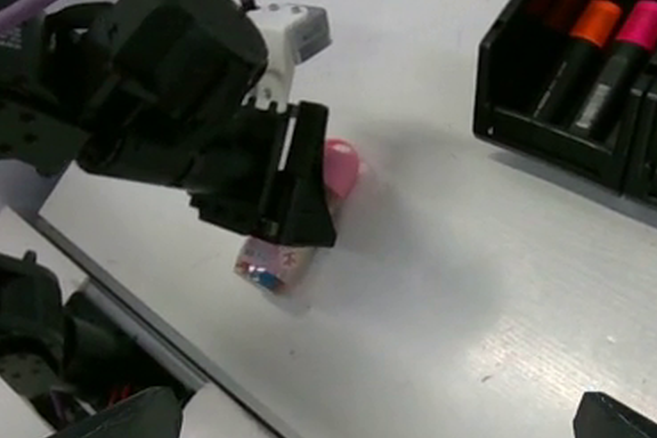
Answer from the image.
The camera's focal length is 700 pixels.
What's the horizontal offset of the pink cap at pixel (643, 29) from the tool tip in this view (m)? right 0.169 meters
What's the horizontal offset of the pink-capped highlighter at pixel (271, 266) from the tool tip in this view (m)? left 0.094 meters
What's the horizontal offset of the orange-capped highlighter at pixel (588, 38) from the tool tip in this view (m)? right 0.136 meters
What forward advance puts the fingertips level with the orange-capped highlighter at pixel (588, 38) (m)? around 0.387 meters
How far forward of the tool tip is the pink-capped highlighter at pixel (271, 266), along the tool axis (m)? around 0.292 meters
